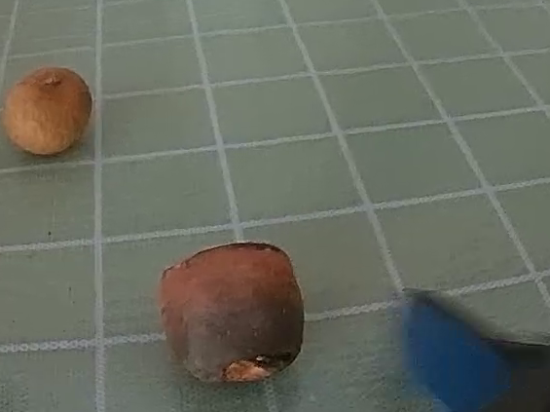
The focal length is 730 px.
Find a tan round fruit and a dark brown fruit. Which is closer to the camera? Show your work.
Tan round fruit: pixel (46, 115), depth: about 21.0 cm
Dark brown fruit: pixel (235, 300), depth: about 13.9 cm
Compare the depths: 13.9 < 21.0
Closer to the camera: dark brown fruit
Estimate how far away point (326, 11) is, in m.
0.283
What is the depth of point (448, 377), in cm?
11.3
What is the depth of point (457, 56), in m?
0.252
